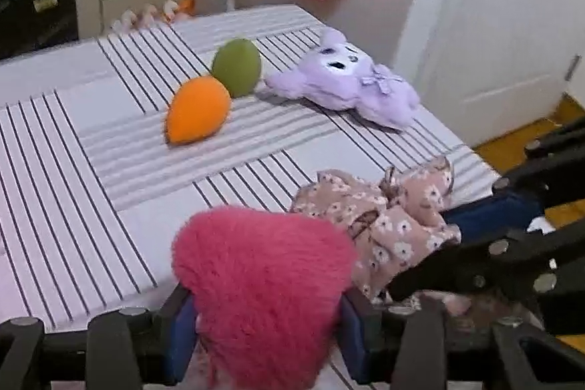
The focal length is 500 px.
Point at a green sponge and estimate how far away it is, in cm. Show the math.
Location: (237, 67)
Edges: (221, 46), (256, 85)
Span in pixels = sqrt((256 - 221)**2 + (85 - 46)**2) = 52 px
True span ~ 4.0 cm
Distance = focal length * true span / span in pixels = 500 * 4.0 / 52 = 38.5 cm
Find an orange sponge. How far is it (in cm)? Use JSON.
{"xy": [198, 109], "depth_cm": 32.2}
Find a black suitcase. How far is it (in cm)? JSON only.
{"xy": [3, 15], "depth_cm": 75.2}
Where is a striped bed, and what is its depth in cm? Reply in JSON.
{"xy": [97, 189], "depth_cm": 29.8}
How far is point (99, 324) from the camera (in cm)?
9.7
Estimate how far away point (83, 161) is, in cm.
31.3
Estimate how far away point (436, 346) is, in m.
0.09
